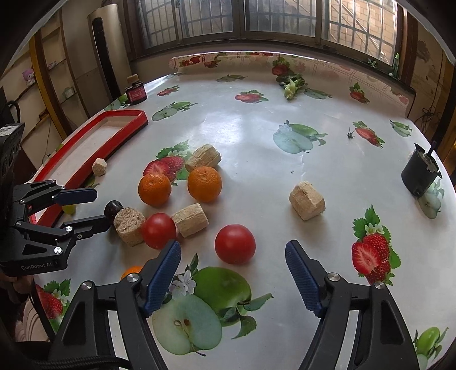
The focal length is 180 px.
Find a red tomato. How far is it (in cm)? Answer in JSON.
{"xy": [235, 242], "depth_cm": 12.6}
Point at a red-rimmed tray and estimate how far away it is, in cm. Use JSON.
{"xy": [111, 129], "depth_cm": 31.4}
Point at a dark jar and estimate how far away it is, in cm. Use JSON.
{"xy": [136, 95], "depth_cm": 38.5}
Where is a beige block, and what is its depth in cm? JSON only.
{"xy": [307, 202], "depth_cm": 14.2}
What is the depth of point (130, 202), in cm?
18.4
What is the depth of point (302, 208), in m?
0.147
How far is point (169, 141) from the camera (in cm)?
25.0
